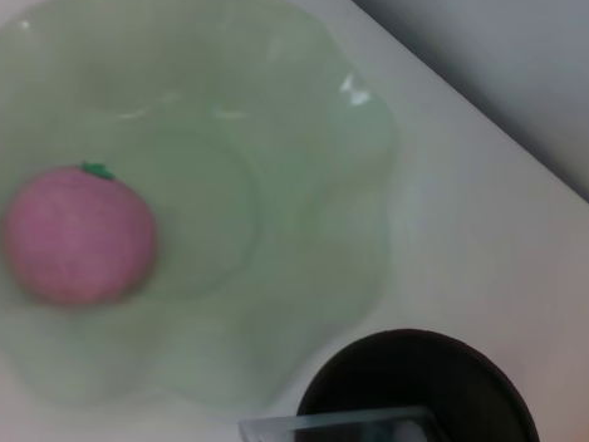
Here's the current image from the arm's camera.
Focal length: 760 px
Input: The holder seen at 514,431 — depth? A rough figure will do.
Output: The depth of the holder seen at 514,431 is 263 millimetres.
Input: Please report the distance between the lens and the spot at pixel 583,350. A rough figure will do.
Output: The distance from the camera to the spot at pixel 583,350 comes out to 372 millimetres.
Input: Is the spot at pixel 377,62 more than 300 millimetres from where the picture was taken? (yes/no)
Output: yes
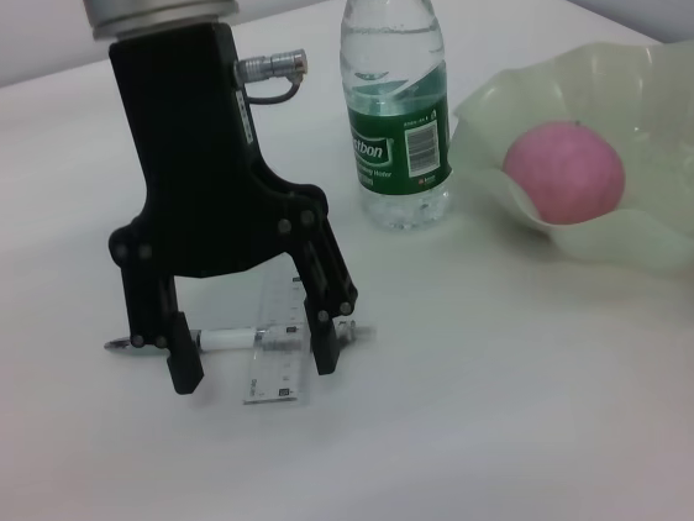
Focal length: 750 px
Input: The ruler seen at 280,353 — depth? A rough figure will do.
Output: The depth of the ruler seen at 280,353 is 395 millimetres.
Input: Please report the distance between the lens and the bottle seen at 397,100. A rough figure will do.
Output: The distance from the camera to the bottle seen at 397,100 comes out to 414 millimetres.
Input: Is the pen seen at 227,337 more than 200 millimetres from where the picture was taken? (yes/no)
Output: yes
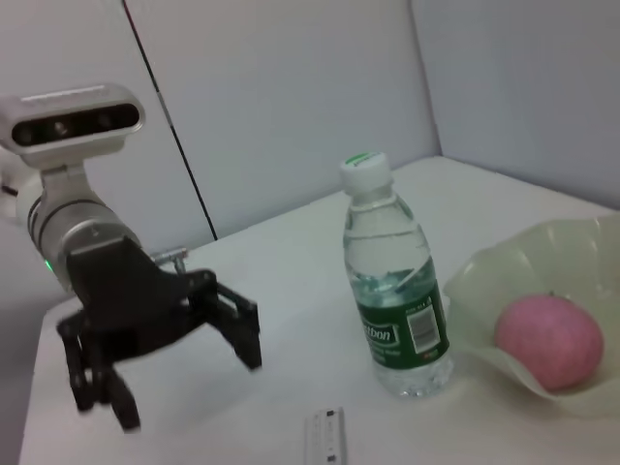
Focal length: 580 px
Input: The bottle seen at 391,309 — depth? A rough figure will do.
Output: The depth of the bottle seen at 391,309 is 393 millimetres.
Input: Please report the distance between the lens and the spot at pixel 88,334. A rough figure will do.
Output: The distance from the camera to the spot at pixel 88,334 comes out to 339 millimetres.
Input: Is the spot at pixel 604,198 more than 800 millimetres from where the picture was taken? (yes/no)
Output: no
